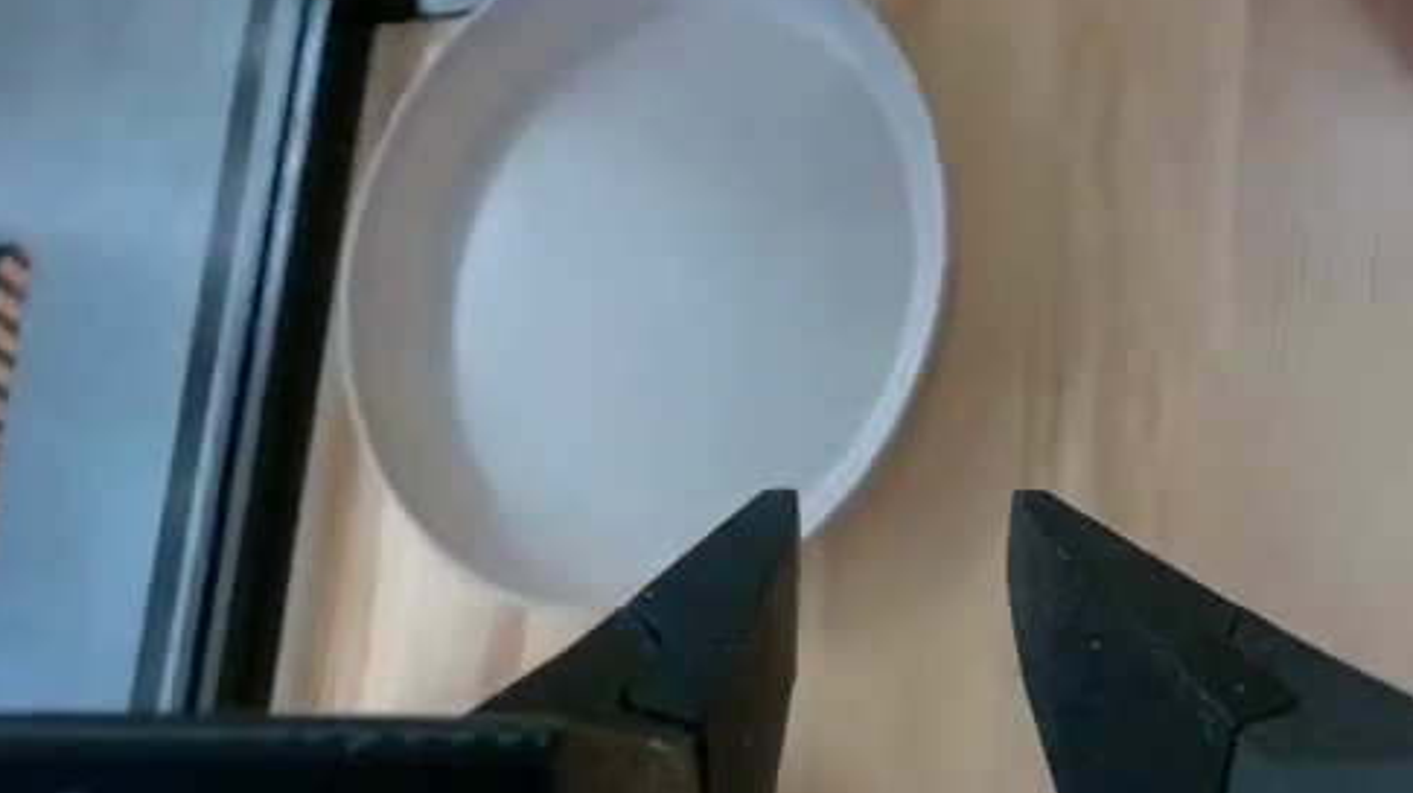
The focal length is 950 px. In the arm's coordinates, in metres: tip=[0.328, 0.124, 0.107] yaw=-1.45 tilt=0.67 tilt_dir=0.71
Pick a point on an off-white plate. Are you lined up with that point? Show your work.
Off-white plate: at (648, 290)
Where the gripper would land if it went straight down: (1087, 546)
Offset right in the image ≈ -0.117 m
Offset up in the image ≈ 0.072 m
Image right, in the arm's axes = (cos(yaw), sin(yaw)) = (cos(-1.45), sin(-1.45)) = (0.121, -0.993)
Image up, in the arm's axes = (-sin(yaw), cos(yaw)) = (0.993, 0.121)
Move = offset right * image right + offset up * image up = -0.117 * (0.121, -0.993) + 0.072 * (0.993, 0.121) = (0.057, 0.125) m
Target = tip + move = (0.328, 0.124) + (0.057, 0.125) = (0.385, 0.249) m
Distance to move = sqrt(0.057^2 + 0.125^2) = 0.137 m
Lined up (within 0.02 m)? 0.137 >= 0.02, so no
